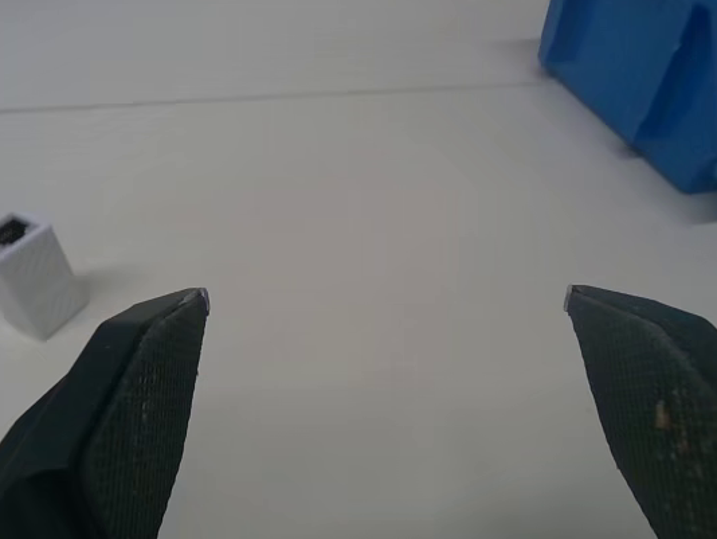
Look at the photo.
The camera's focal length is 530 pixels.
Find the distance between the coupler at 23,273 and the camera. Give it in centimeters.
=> Approximately 17.4 cm.
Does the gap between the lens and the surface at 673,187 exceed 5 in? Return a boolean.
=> true
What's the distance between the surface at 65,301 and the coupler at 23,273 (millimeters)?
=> Estimated: 22 mm.
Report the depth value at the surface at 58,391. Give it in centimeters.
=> The surface at 58,391 sits about 6.6 cm away.
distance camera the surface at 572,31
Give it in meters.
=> It's 0.334 m away.
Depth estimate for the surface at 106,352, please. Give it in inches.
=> 2.8 in, roughly.
